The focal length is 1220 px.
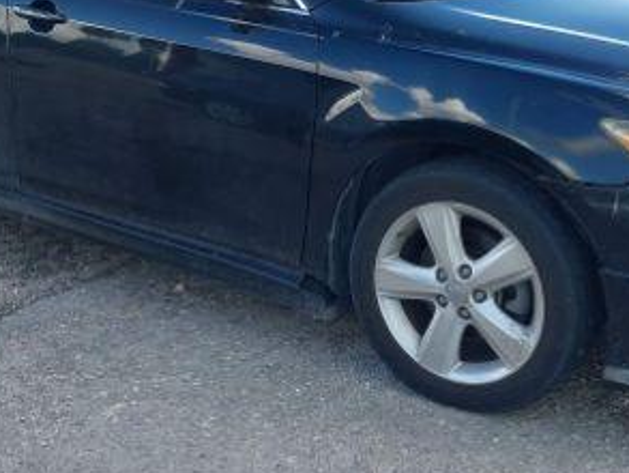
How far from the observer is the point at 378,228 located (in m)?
3.50

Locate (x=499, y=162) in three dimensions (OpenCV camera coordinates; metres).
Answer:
(0.50, -0.20, 3.30)

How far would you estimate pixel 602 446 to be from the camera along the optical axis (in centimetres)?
332

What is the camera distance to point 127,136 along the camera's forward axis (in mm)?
4036

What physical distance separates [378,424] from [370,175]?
2.35ft

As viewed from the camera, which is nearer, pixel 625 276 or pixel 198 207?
pixel 625 276

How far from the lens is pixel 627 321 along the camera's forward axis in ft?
10.3

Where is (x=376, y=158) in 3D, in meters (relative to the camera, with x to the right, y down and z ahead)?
(0.18, -0.23, 3.48)

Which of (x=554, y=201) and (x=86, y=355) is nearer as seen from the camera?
(x=554, y=201)

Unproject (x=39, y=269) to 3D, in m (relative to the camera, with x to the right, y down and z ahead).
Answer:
(-1.05, 0.13, 4.68)

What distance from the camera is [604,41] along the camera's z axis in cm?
333

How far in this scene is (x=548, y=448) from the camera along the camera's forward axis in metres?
3.31

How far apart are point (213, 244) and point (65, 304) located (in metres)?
0.72

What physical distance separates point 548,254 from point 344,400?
0.80 meters

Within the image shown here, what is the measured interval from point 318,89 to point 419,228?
503 millimetres

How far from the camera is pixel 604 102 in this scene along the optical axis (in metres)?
3.10

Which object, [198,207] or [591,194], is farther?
[198,207]

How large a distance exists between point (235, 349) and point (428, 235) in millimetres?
874

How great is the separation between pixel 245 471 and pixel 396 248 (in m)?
0.77

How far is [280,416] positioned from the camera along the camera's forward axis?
11.5 feet

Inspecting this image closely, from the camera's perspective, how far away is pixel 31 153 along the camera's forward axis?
4385mm
